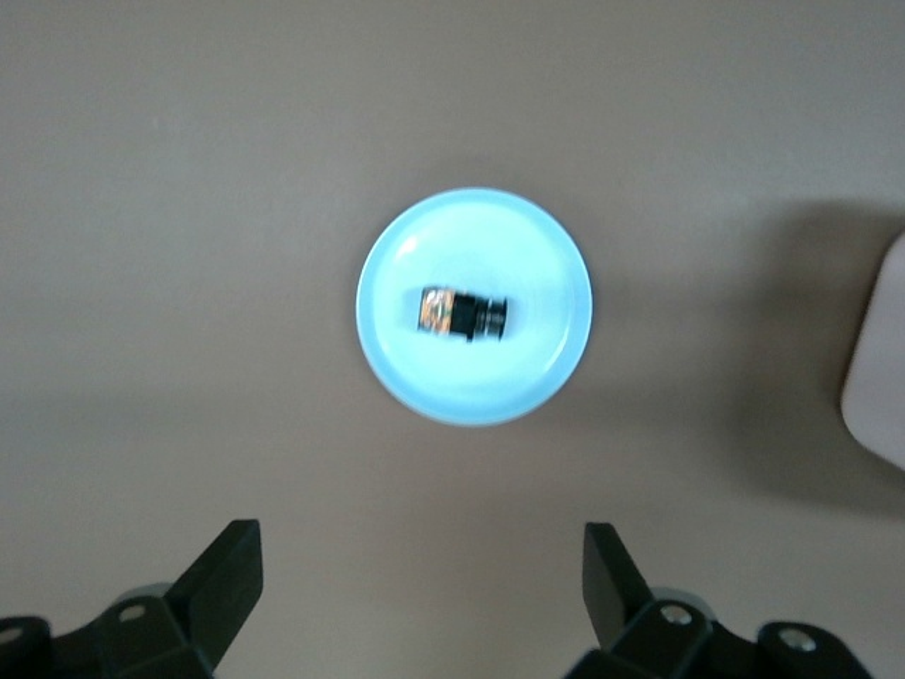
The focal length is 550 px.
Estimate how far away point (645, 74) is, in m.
0.42
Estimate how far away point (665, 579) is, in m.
0.49
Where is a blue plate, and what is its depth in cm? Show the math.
Pixel: (478, 241)
Edge pixels: (474, 188), (474, 425)
Apparent span = 425 - 188 = 237 px
Physical span ≈ 18.8 cm
Distance from the camera = focal length × physical span / apparent span = 550 × 18.8 / 237 = 43.6 cm
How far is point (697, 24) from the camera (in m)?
0.41
